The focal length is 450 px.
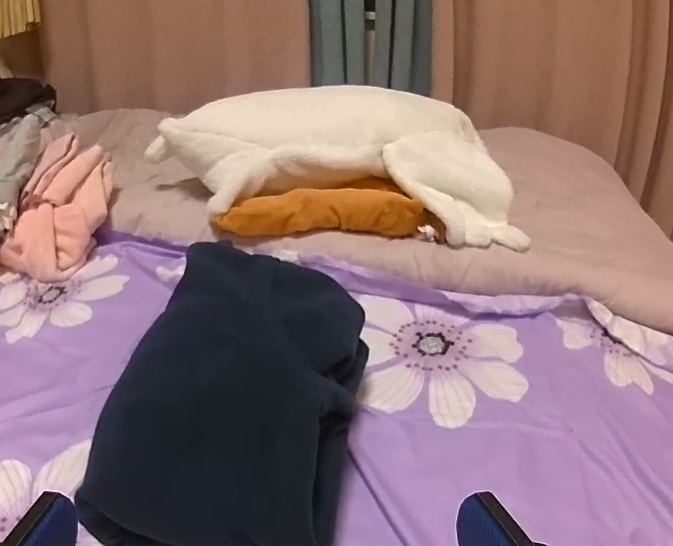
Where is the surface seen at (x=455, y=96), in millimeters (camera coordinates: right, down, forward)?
(373, -550, 1283)

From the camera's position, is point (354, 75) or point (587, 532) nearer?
point (587, 532)

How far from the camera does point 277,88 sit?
1.349m

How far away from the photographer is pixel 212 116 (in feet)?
2.160

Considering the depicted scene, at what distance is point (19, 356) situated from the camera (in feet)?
1.518

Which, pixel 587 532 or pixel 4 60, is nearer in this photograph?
pixel 587 532

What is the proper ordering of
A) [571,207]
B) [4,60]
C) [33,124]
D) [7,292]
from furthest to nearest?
[4,60], [571,207], [33,124], [7,292]

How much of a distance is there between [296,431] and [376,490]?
0.110 metres

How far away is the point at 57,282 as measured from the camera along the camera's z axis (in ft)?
2.068

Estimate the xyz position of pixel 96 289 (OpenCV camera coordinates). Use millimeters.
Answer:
(-362, 14, 615)

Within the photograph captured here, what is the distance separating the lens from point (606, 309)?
1.915 ft

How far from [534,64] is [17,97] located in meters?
1.614

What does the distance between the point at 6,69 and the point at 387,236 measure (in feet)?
5.157

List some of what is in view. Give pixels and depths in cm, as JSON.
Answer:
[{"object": "navy garment", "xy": [227, 405], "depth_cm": 28.5}]

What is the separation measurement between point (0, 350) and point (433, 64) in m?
1.280

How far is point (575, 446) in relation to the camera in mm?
381

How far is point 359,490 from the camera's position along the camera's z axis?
0.335 metres

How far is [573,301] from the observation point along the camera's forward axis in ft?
1.921
